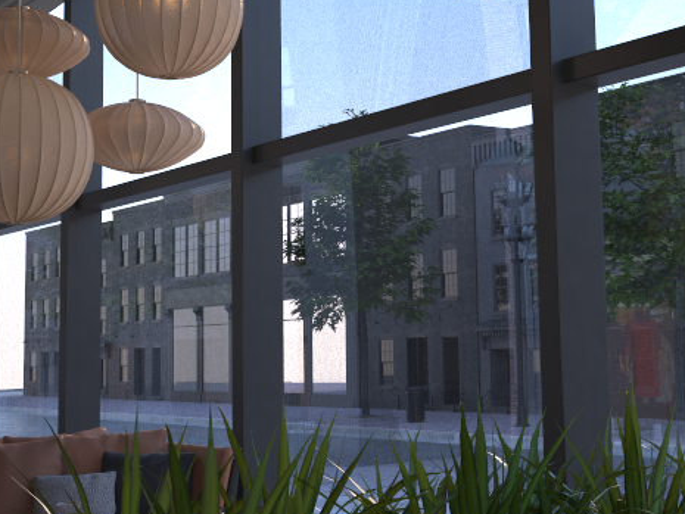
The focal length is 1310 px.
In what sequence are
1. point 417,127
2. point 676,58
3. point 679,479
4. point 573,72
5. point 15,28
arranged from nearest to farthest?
point 679,479
point 676,58
point 573,72
point 15,28
point 417,127

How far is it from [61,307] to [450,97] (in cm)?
365

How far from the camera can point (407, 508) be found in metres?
2.51

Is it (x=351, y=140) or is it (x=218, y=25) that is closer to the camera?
(x=218, y=25)

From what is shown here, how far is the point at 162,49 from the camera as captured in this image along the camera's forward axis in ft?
13.4

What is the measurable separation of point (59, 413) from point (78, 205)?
45.4 inches

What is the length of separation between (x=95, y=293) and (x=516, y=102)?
3.83 m

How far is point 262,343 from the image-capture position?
5794mm

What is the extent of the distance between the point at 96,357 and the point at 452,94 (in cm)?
366

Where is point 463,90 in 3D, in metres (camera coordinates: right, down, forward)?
(0.42, -0.58, 4.52)

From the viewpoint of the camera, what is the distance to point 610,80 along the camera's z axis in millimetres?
4024

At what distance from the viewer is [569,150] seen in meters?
4.07

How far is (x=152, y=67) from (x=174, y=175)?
7.69 ft

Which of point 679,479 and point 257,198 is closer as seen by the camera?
point 679,479

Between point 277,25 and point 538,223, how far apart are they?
7.43ft

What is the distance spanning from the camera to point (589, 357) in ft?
13.3

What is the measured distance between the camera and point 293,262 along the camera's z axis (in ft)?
19.0

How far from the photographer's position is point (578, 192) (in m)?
4.07

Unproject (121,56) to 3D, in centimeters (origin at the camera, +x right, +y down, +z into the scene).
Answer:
(-69, -63, 419)

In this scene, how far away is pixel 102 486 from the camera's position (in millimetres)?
5631

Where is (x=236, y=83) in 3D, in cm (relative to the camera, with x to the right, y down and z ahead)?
(-47, -77, 586)

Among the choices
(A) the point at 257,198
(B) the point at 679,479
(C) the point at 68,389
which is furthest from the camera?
(C) the point at 68,389

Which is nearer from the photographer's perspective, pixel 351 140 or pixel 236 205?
pixel 351 140
